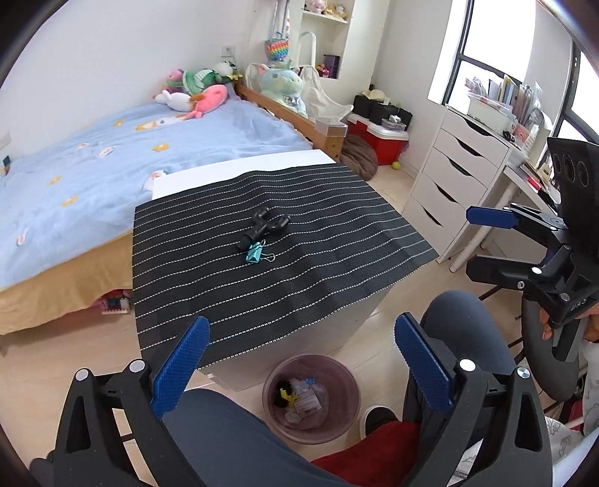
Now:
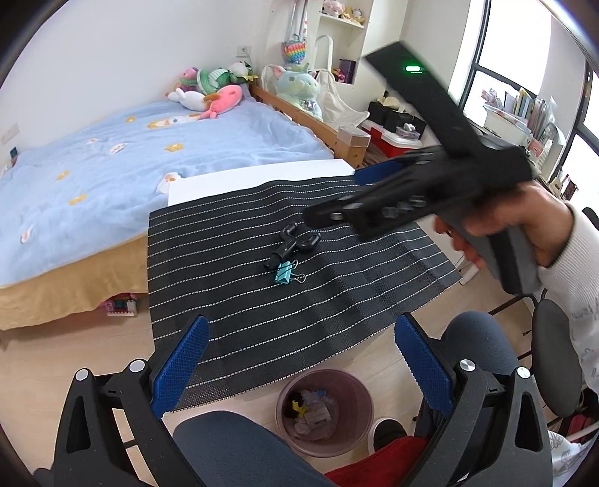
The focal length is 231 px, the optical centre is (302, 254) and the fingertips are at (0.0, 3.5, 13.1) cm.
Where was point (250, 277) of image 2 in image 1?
[223, 259]
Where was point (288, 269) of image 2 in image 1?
[257, 249]
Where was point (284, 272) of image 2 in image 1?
[254, 251]
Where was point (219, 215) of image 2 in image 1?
[198, 205]
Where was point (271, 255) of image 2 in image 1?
[243, 237]
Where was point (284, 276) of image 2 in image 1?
[253, 255]
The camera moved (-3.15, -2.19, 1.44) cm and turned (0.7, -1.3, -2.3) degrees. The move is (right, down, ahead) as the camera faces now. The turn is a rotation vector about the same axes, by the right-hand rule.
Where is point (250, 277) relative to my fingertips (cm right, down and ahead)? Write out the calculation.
Same point in image 1: (223, 259)
Lens distortion: too large to triangulate
Estimated depth ≈ 26.5 cm
Right of the camera ≈ -6.1 cm
Down from the camera ≈ 2.8 cm
From the fingertips = (right, down, depth) - fingertips = (-6.1, 2.8, 26.5) - (0.0, 3.5, 13.1) = (-6.1, -0.7, 13.4) cm
If I closed now, would that point be between the fingertips? no
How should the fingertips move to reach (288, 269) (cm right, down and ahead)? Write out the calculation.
Same point in image 1: (257, 249)
Lens distortion: small
Without the rotation = (257, 249) rotated by (-0.7, 1.3, 2.3) degrees = (263, 250)
Parallax in x = 263 - 288 = -25 px
Pixels from centre = 263 - 302 = -39 px
Depth = (focal length * move right - pixels from centre * move ahead) / parallax = (231 * (-3.15) - (-39) * 1.44) / (-25) = (-727.65 - (-56.16)) / (-25) = -671.49 / (-25) = 26.9 cm
Right of the camera = (x - centre x) * depth / focal length = (288 - 302) * 26.9 / 231 = -1.6 cm
Down from the camera = (y - centre y) * depth / focal length = (269 - 254) * 26.9 / 231 = 1.7 cm
From the fingertips = (right, down, depth) - fingertips = (-1.6, 1.7, 26.9) - (0.0, 3.5, 13.1) = (-1.6, -1.8, 13.8) cm
If I closed now, would that point be between the fingertips? no
